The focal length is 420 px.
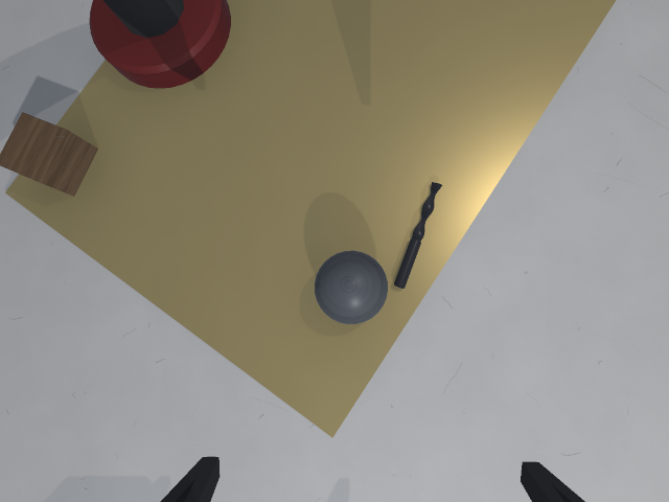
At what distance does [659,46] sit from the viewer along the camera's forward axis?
0.831ft

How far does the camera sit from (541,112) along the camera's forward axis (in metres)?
0.253

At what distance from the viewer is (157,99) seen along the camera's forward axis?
11.05 inches

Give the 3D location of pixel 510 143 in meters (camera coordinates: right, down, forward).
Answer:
(0.106, -0.064, 0.252)

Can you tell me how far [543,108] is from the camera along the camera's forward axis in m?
0.253

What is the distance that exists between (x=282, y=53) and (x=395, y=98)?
0.267ft

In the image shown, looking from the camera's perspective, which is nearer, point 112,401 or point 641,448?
point 641,448

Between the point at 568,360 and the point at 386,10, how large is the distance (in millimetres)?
240

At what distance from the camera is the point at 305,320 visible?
0.248m

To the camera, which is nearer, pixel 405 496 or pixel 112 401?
pixel 405 496

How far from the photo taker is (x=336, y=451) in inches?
9.27

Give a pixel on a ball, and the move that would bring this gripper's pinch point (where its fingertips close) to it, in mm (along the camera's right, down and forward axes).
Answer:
(350, 287), offset (-1, -40, 97)

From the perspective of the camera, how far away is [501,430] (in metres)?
0.229

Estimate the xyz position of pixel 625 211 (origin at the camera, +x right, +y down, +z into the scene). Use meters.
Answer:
(0.167, -0.022, 0.240)

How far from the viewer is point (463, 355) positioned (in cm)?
23.7

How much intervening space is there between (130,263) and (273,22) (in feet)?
0.603

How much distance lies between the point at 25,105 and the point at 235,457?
0.275 meters

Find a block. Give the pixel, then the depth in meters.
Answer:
(47, 154), 0.250 meters
